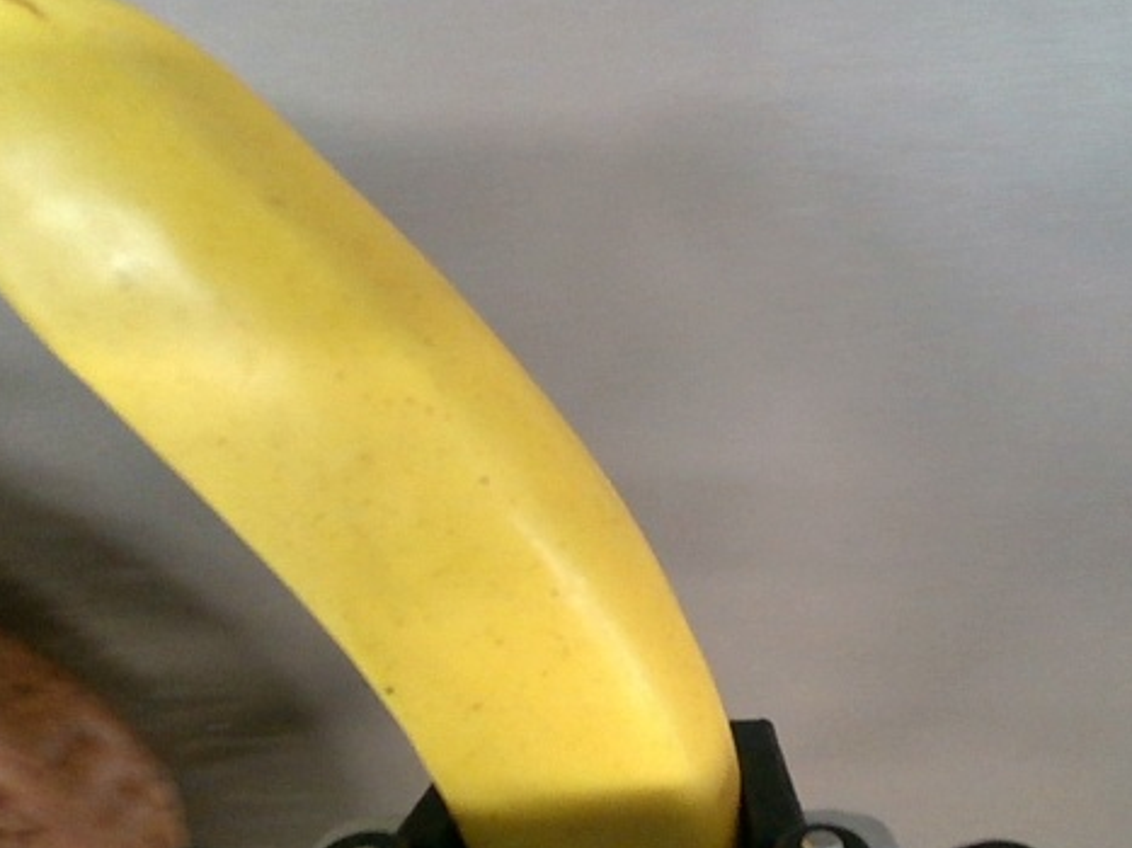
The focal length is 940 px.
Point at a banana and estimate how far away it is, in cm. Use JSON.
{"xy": [149, 214], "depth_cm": 9.1}
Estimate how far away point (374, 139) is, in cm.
24.7
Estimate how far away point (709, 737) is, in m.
0.118
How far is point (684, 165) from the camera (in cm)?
24.8
